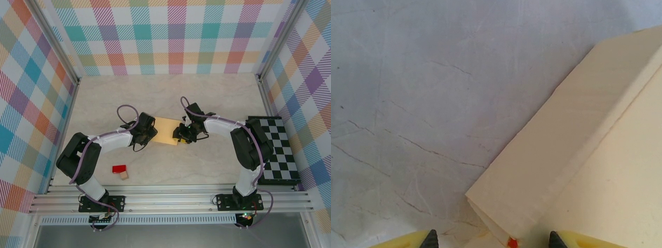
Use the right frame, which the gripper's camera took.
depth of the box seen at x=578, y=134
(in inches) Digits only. 4.0
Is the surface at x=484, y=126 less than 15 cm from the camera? Yep
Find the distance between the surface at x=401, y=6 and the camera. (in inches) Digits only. 3.9
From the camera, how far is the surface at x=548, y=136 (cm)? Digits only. 11.0
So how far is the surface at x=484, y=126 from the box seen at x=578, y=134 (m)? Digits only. 0.039
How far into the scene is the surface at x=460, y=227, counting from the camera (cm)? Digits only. 11.7
